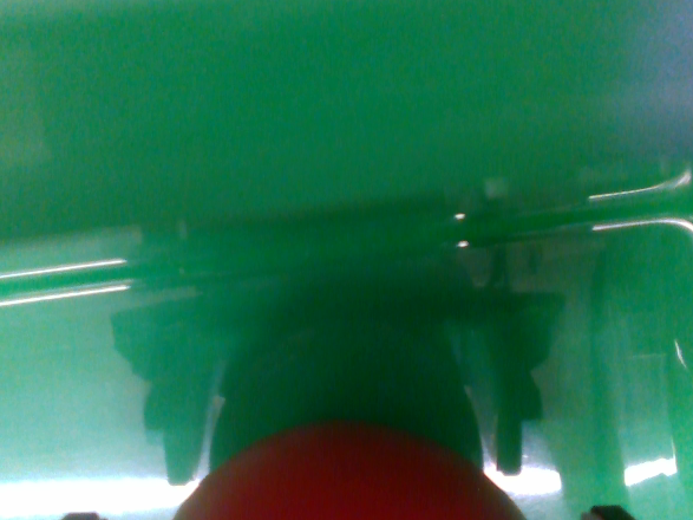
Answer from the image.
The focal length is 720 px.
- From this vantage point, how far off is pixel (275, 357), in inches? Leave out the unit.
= 6.2
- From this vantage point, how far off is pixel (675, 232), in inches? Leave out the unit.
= 6.0
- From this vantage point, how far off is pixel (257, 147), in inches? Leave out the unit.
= 5.9
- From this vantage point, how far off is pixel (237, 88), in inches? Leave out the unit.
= 5.8
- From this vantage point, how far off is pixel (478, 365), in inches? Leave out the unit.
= 6.2
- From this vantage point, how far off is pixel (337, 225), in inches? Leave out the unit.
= 6.0
